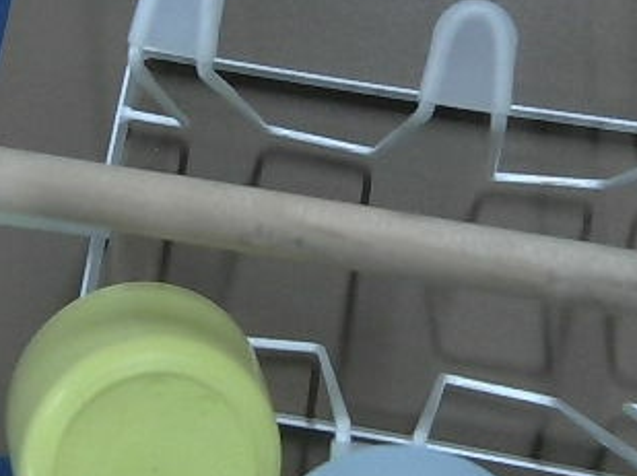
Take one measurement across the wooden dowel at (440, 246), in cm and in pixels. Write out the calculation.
True size ≈ 1.2 cm
Edges: (435, 280), (445, 221)
Size in pixels = √((445 − 435)² + (280 − 221)²) = 60 px
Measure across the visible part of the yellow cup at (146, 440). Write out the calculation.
True size ≈ 5.7 cm
Edges: (15, 473), (271, 409)
Size in pixels = √((271 − 15)² + (473 − 409)²) = 264 px
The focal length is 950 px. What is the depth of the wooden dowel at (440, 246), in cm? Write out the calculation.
Depth = focal length × true size ÷ size in pixels = 950 × 1.2 ÷ 60 = 19.0 cm
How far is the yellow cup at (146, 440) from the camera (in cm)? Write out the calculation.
Depth = focal length × true size ÷ size in pixels = 950 × 5.7 ÷ 264 = 20.5 cm
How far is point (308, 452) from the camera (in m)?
0.358
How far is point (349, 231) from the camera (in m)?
0.194
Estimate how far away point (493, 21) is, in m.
0.215
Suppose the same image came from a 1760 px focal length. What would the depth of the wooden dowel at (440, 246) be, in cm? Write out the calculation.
Depth = focal length × true size ÷ size in pixels = 1760 × 1.2 ÷ 60 = 35.2 cm
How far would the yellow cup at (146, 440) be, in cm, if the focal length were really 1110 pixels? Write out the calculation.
Depth = focal length × true size ÷ size in pixels = 1110 × 5.7 ÷ 264 = 24.0 cm
